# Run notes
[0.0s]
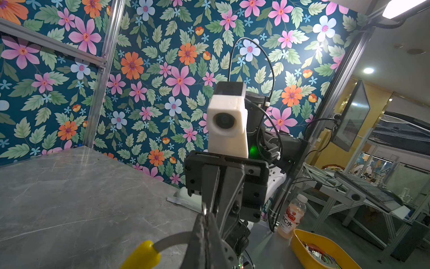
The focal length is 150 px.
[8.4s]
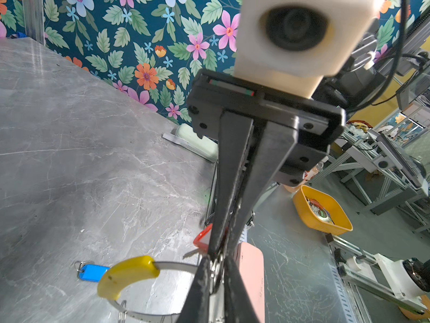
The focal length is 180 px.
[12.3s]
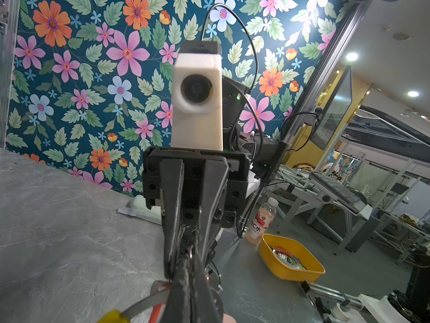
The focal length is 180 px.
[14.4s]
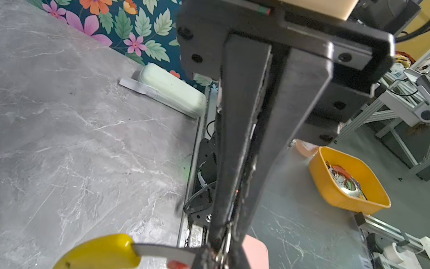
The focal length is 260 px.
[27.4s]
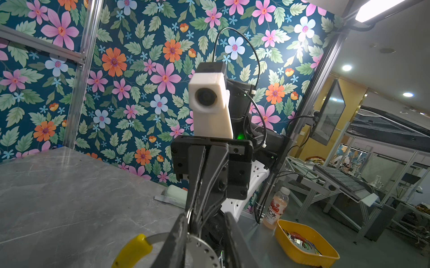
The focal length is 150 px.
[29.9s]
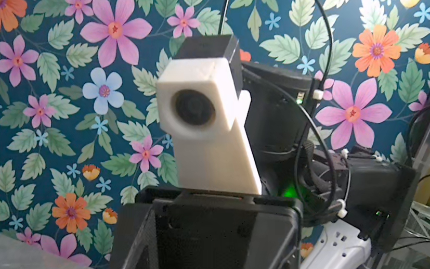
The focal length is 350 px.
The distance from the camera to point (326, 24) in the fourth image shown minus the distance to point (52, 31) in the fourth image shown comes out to -46 cm.
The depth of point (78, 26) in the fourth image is 69 cm.
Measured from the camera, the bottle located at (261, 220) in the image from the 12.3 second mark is 77 cm away.
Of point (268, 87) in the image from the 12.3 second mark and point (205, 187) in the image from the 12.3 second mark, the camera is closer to point (205, 187) in the image from the 12.3 second mark.
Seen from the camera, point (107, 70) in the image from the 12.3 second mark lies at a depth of 59 cm.
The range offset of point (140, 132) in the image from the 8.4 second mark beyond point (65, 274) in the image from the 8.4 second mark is 28 cm.
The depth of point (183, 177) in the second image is 53 cm.
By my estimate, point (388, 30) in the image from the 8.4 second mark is 50 cm from the camera.
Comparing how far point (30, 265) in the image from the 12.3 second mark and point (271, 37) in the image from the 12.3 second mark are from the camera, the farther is point (271, 37) in the image from the 12.3 second mark.
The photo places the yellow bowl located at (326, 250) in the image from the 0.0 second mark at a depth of 68 cm.
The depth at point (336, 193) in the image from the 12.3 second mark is 57 cm.
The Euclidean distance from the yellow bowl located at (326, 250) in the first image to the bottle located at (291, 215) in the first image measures 22 cm.
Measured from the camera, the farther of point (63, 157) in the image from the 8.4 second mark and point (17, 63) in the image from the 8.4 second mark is point (17, 63) in the image from the 8.4 second mark.
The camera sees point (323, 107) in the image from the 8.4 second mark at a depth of 11 cm.
